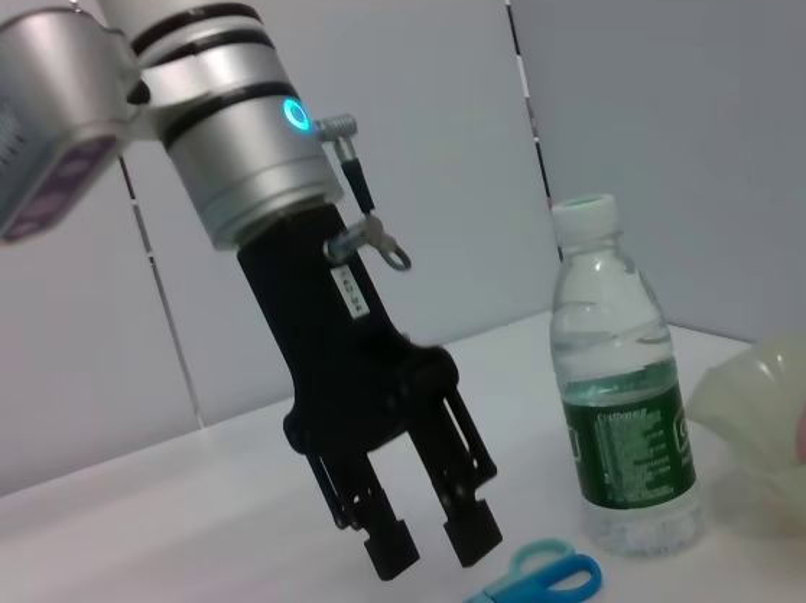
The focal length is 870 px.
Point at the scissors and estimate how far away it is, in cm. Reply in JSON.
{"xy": [535, 582], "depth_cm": 42.2}
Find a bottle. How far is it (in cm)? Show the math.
Pixel: (614, 364)
Endpoints: (585, 198), (649, 556)
Size in pixels = sqrt((649 - 585)^2 + (556 - 198)^2) = 364 px
True size: about 17.8 cm
Distance from the camera = focal length * true size / size in pixels = 870 * 17.8 / 364 = 42.5 cm
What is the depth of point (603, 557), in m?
0.443
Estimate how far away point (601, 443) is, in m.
0.422
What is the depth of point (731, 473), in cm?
50.1
